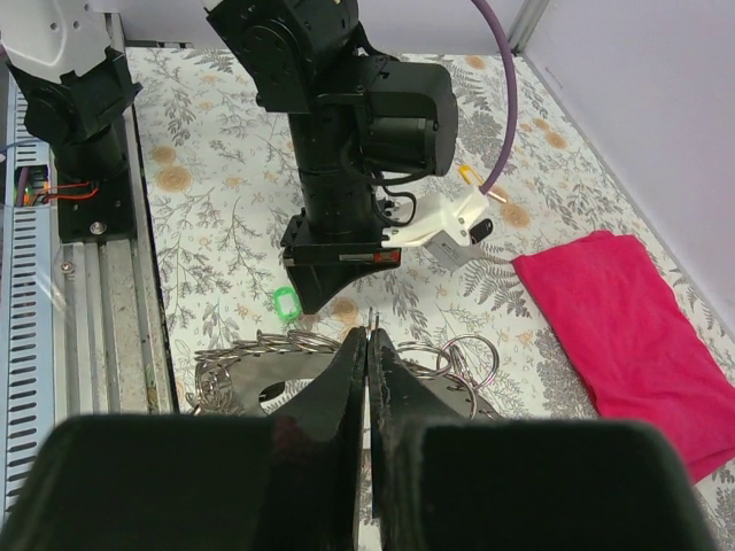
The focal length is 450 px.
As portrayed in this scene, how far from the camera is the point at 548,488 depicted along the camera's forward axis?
0.031 metres

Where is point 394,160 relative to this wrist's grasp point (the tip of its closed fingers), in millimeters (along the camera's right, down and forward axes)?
(16, -99, 151)

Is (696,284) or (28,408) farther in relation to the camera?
(696,284)

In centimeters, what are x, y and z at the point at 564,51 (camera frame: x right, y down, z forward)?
(36.0, -42.9, 83.1)

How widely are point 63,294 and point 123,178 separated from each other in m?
0.147

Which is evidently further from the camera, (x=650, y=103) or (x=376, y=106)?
(x=650, y=103)

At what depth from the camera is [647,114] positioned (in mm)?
706

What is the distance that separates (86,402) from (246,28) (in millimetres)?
331

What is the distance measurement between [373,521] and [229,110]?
632mm

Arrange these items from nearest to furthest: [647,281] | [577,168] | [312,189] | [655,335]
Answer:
[312,189] → [655,335] → [647,281] → [577,168]

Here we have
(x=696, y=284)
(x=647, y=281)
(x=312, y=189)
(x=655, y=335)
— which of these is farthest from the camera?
(x=696, y=284)

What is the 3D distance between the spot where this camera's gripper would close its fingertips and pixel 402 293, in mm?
374

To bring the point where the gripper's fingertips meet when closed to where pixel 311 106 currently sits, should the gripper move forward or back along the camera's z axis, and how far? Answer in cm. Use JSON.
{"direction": "forward", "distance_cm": 12.9}

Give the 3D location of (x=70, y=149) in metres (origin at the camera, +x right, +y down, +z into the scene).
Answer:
(-0.303, -0.132, 0.447)

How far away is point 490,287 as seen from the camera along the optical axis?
0.558 metres

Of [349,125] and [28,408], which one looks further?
[28,408]

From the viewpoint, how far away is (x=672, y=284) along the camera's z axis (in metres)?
0.648

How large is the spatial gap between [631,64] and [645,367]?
498 millimetres

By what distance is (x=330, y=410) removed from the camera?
0.264 feet

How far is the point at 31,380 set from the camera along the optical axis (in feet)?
1.250

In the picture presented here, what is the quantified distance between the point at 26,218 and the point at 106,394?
0.213 metres

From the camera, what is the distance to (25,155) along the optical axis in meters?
0.493

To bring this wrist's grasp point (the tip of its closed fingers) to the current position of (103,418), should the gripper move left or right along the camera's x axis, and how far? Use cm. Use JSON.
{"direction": "left", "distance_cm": 2.0}

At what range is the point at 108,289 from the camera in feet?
1.442

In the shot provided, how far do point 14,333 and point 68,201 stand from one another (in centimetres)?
14.8

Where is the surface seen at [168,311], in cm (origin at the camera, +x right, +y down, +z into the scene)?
(-20.1, 3.1, 44.2)

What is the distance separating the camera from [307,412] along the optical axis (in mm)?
79
